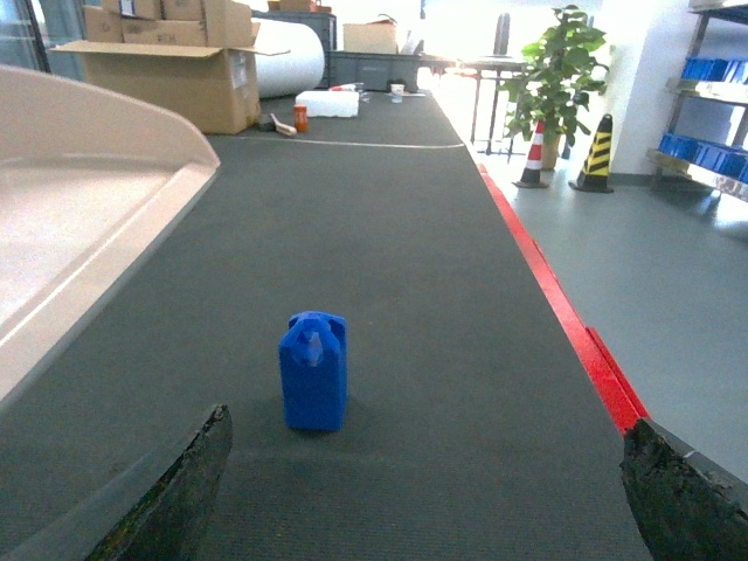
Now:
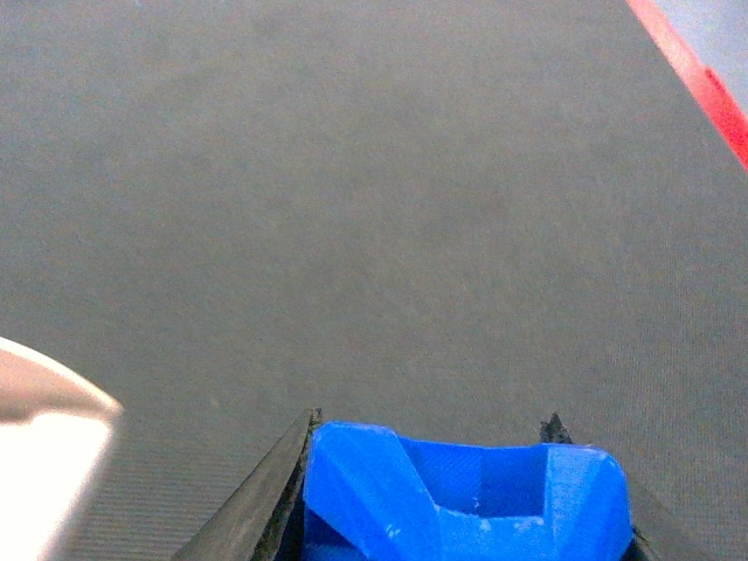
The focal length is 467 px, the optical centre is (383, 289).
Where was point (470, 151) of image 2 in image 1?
[386, 267]
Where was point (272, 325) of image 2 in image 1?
[262, 330]
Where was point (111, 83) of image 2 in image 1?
hidden
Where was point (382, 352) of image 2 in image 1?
hidden
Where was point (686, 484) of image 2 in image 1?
[467, 394]
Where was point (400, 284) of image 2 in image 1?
hidden
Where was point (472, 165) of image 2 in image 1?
[386, 273]
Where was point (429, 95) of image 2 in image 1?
[367, 241]
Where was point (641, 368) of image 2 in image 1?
[457, 355]
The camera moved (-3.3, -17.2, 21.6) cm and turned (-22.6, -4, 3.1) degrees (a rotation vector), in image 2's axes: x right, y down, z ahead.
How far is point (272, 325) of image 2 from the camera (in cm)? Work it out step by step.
Same point in image 1: (262, 330)
Lens distortion: small
With the camera's turn undone = (262, 330) rotated by (22.6, 4, -3.1) degrees = (290, 148)
Parallax in y = 148 − 325 = -177 px
Pixels from centre = 148 − 289 = -141 px
Depth = (focal length × move down − pixels from centre × move ahead) ÷ parallax = (467 × (-17.2) − (-141) × 21.6) ÷ (-177) = (-8032.4 − (-3045.6)) ÷ (-177) = -4986.8 ÷ (-177) = 28.2 cm
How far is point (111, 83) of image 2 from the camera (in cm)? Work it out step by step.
Same point in image 1: hidden, so can't triangulate
Depth ≈ 49.7 cm
